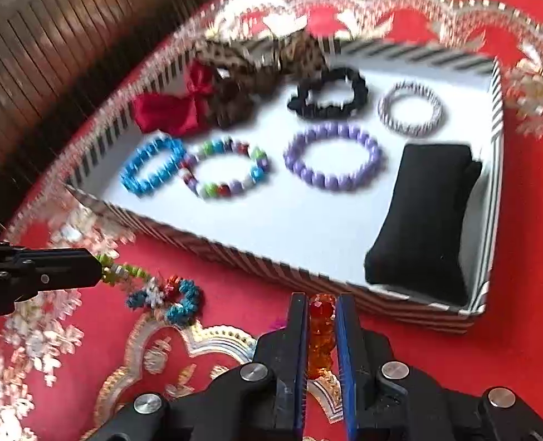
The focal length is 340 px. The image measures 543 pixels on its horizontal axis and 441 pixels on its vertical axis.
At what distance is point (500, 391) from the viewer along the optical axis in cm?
6.0

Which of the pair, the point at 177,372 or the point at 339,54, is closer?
the point at 177,372

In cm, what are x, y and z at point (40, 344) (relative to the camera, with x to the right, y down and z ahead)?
(-20.0, 10.4, 23.0)

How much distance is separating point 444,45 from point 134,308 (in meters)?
0.383

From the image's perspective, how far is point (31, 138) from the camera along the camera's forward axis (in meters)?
0.451

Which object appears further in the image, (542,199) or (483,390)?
(542,199)

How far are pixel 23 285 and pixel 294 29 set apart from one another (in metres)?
0.394

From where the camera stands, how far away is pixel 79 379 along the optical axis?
0.203 meters

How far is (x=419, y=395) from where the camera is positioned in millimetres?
65

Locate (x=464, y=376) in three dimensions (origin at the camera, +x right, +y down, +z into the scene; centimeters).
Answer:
(9.6, 8.1, 14.2)

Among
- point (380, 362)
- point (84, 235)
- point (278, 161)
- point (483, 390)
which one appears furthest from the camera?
point (84, 235)

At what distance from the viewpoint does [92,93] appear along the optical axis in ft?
1.739

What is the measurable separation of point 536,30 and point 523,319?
1.101ft

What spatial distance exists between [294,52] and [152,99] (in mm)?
141

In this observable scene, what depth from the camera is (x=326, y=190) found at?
23.1cm

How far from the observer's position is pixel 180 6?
628 millimetres

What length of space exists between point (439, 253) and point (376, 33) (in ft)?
0.974

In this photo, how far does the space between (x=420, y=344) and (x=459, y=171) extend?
0.101 m

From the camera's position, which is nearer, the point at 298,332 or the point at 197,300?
the point at 298,332

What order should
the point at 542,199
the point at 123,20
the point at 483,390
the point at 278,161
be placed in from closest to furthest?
the point at 483,390, the point at 542,199, the point at 278,161, the point at 123,20

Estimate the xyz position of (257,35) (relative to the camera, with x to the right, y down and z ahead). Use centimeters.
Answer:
(-2.5, -24.4, 40.9)

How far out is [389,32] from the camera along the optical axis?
1.080 feet

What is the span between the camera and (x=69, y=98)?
495 millimetres
